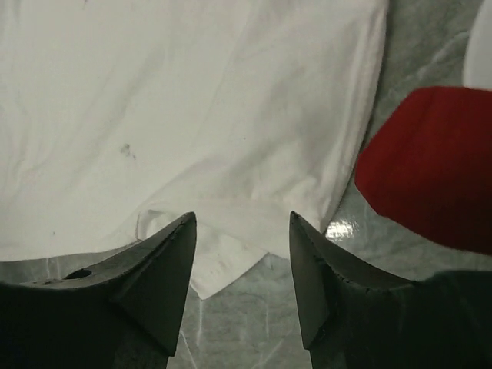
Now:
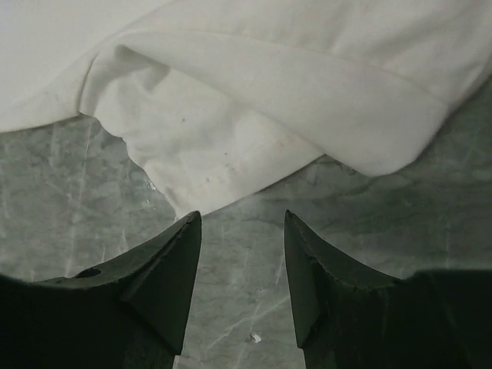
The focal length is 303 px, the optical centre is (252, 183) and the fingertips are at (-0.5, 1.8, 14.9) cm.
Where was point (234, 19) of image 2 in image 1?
[197, 191]
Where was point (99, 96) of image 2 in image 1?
[146, 229]
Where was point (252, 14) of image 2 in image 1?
[206, 187]
